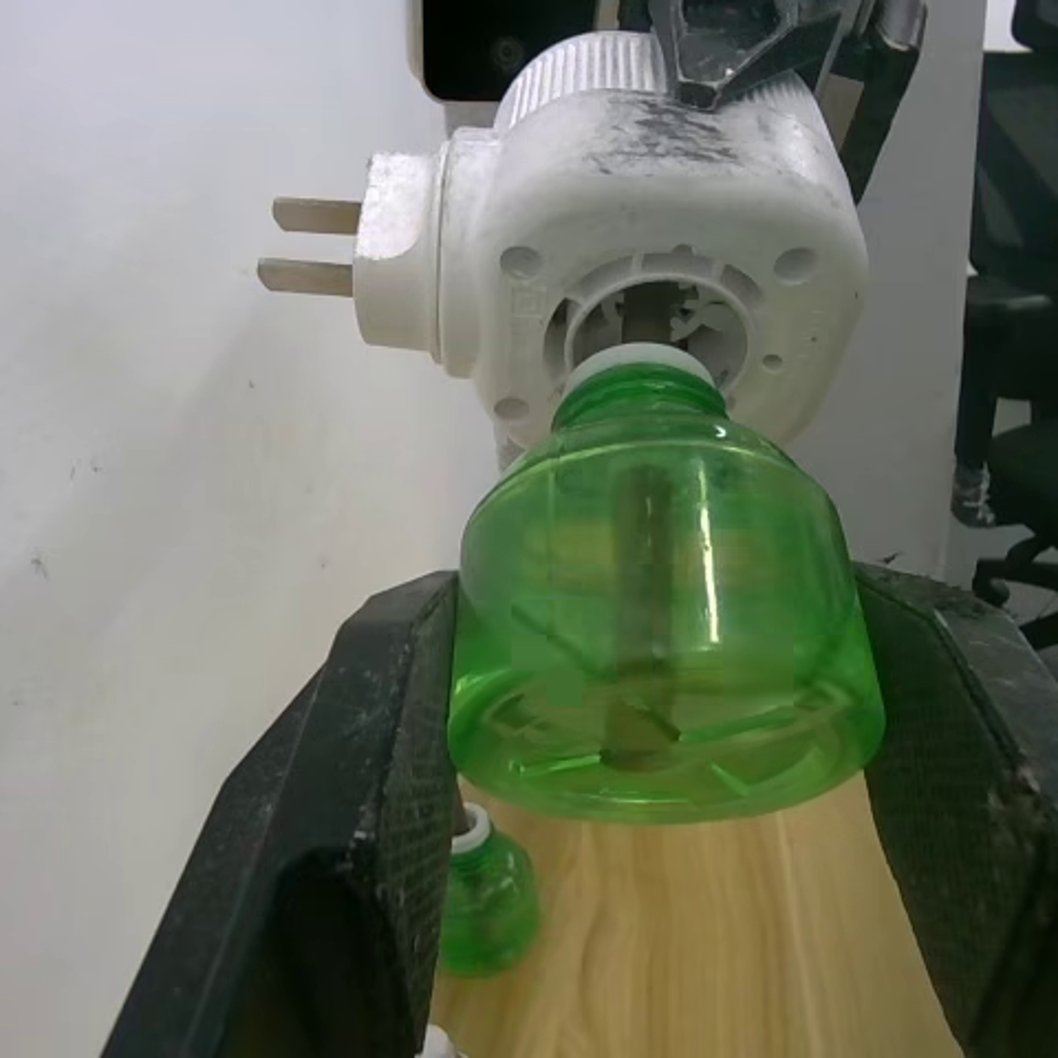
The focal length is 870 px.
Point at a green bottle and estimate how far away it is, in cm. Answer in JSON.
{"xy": [662, 651], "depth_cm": 7.6}
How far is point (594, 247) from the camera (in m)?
0.101
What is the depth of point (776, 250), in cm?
10.2
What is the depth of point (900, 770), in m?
0.082
